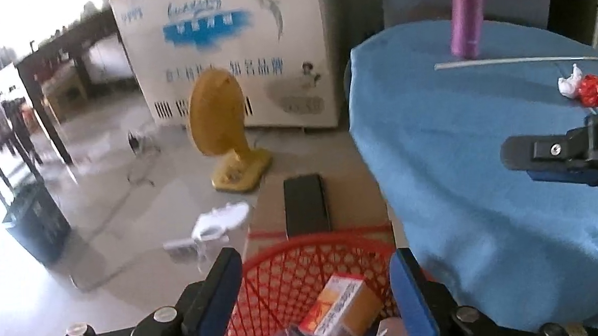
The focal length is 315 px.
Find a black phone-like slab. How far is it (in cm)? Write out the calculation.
Position in the image: (307, 201)
Edge pixels: (284, 208), (326, 201)
Span in the image = √((326 − 284)² + (208 − 201)²) = 43 px
Actual span ≈ 7.1 cm
Depth = focal length × actual span ÷ span in the image = 315 × 7.1 ÷ 43 = 52.0 cm
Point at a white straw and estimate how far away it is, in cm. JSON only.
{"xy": [487, 62], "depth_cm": 51.4}
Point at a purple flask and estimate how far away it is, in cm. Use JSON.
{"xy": [467, 0], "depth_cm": 45.4}
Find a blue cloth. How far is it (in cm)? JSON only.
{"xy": [491, 155], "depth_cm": 31.9}
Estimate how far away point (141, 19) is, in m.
1.19
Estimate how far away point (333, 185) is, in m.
0.57
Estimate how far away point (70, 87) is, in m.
2.41
